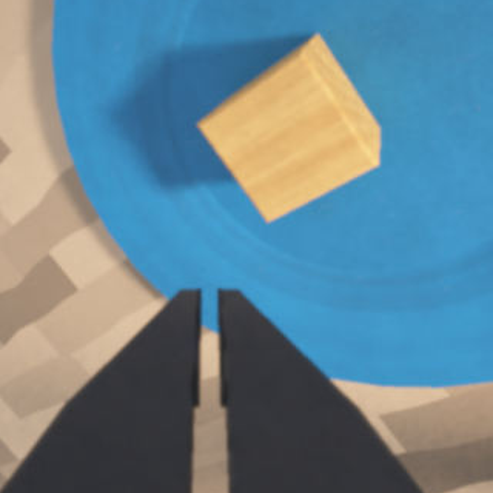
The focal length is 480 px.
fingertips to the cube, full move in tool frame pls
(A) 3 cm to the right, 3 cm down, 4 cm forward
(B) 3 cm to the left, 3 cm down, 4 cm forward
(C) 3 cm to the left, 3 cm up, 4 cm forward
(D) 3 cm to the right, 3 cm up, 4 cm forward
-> (D) 3 cm to the right, 3 cm up, 4 cm forward
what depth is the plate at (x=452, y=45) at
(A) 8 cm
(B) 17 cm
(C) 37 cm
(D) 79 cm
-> (B) 17 cm
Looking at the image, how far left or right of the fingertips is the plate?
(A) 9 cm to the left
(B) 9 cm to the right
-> (B) 9 cm to the right
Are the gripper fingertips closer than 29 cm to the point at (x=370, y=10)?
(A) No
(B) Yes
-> (B) Yes
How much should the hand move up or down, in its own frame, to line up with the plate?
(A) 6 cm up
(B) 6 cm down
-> (A) 6 cm up
